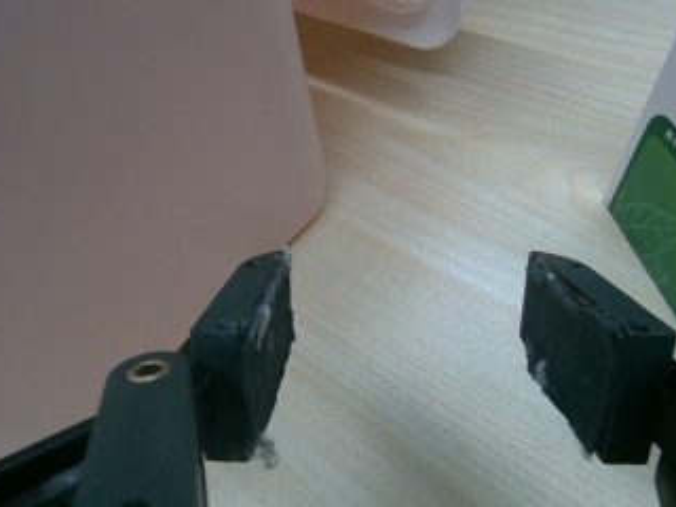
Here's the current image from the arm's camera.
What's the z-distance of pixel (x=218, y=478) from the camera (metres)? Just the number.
0.134
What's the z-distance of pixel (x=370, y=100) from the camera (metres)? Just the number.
0.226
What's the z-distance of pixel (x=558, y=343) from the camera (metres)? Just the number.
0.083
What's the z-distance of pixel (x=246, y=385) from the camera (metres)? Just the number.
0.069
